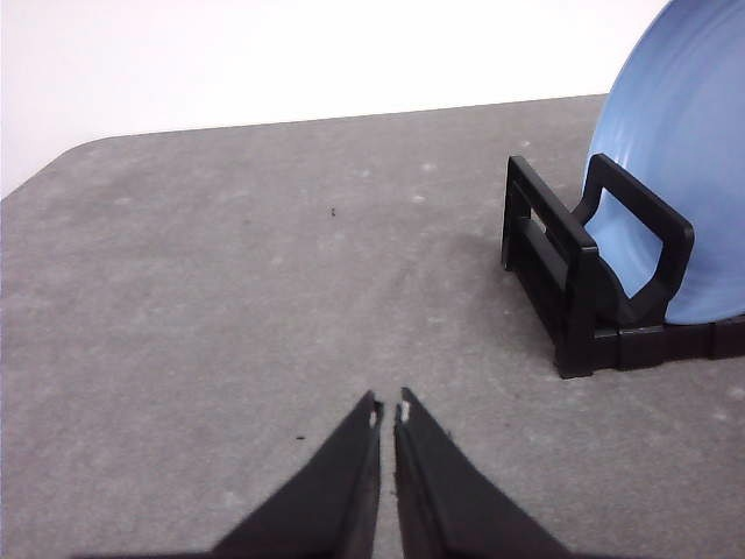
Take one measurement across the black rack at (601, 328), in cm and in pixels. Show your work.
True size: about 12.6 cm
Opposite edges: (605, 156), (633, 367)
Size in the image = sqrt((633 - 605)^2 + (367 - 156)^2) = 213 px
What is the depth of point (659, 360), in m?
0.279
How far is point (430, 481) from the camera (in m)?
0.083
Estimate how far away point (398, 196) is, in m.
0.477
